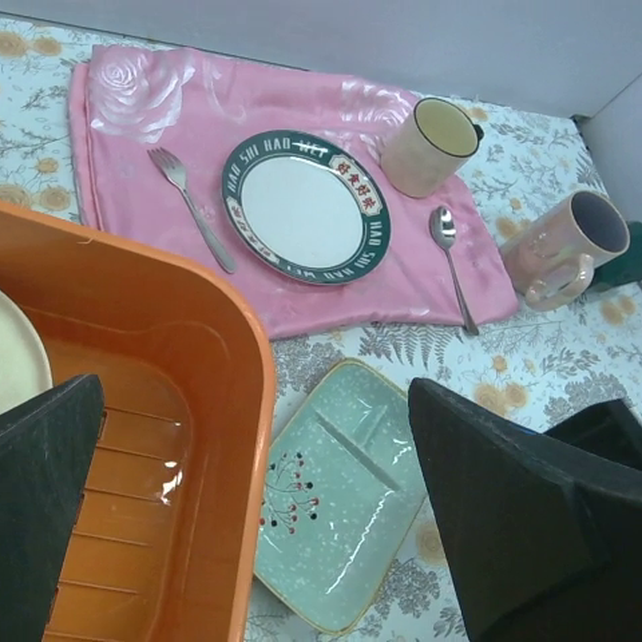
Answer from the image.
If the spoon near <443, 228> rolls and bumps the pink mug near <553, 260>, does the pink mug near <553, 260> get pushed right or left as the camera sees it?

right

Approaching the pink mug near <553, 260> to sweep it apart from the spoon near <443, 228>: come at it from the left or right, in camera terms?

left

